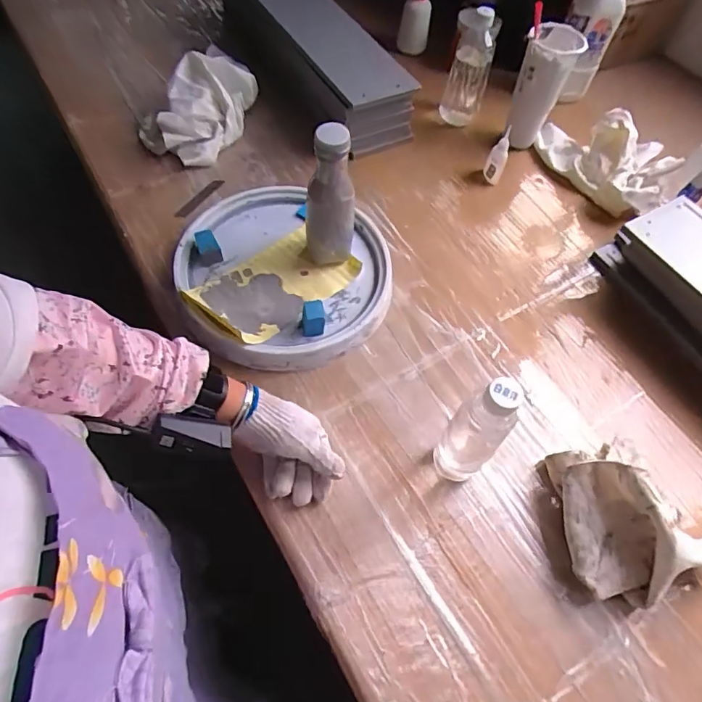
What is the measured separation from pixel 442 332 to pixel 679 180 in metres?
0.48

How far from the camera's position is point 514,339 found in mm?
704

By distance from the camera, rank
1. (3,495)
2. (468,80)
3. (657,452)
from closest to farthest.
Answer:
(3,495) < (657,452) < (468,80)

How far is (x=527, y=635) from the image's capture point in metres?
0.51

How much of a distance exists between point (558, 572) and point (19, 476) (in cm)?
53.1

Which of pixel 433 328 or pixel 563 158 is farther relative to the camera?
pixel 563 158

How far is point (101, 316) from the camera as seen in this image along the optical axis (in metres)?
0.42

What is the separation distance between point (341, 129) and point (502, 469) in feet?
1.43

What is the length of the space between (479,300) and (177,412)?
46.4 cm

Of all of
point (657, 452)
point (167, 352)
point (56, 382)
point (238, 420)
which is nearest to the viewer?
point (56, 382)

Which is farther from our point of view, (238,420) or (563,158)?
(563,158)

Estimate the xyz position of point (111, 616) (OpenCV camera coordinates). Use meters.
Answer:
(-0.122, 0.135, 0.251)

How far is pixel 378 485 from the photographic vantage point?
0.59 meters

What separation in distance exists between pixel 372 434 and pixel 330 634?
222 mm

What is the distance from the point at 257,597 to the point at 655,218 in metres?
0.89

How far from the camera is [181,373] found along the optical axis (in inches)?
18.00

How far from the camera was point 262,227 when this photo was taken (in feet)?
2.44

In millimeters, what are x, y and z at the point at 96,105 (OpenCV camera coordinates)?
(-467, -450, 904)

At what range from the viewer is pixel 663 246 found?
2.258 ft

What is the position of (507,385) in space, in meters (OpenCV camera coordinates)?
(0.138, 0.030, 0.435)

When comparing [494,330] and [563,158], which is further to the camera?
[563,158]

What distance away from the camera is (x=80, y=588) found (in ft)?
0.74

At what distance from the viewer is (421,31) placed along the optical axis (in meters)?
1.04
